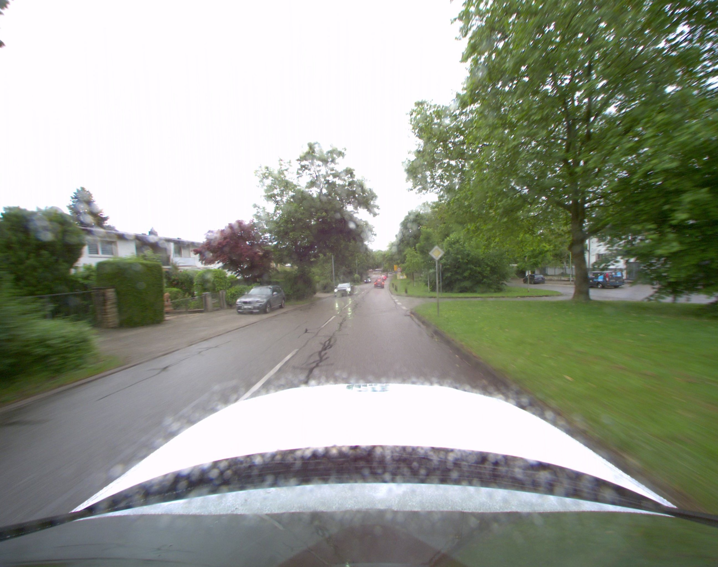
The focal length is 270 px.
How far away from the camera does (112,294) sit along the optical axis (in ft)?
32.9

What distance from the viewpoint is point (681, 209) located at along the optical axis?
7.49m

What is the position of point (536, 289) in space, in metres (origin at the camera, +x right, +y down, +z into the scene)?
(18.82, 0.79, 29.29)

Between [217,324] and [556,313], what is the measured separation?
12922 mm

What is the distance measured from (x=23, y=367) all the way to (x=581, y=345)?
10.2 meters

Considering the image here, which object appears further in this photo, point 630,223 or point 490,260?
point 490,260

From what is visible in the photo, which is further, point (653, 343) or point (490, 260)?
point (490, 260)

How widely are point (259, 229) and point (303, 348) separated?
19021mm

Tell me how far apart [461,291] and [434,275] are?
12.6ft

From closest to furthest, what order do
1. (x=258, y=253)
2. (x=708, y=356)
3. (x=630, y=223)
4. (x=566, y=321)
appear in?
(x=708, y=356)
(x=566, y=321)
(x=630, y=223)
(x=258, y=253)

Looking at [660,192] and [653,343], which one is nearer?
[653,343]

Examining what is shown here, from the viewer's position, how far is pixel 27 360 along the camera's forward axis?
4794 mm

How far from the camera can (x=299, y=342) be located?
6909 mm

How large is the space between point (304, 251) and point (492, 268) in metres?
19.7

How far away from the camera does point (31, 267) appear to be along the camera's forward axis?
33.1 feet

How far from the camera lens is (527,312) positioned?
9.60m

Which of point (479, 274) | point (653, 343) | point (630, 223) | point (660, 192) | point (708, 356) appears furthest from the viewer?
point (479, 274)

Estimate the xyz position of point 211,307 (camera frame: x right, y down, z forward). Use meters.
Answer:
(-9.03, 1.52, 15.95)

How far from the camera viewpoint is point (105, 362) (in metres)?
5.80

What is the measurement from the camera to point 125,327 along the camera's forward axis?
405 inches

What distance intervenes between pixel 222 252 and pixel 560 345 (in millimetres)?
21301

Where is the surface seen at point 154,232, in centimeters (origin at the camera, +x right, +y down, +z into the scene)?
(-2352, -549, 3017)

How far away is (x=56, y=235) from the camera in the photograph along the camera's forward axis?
10936 mm
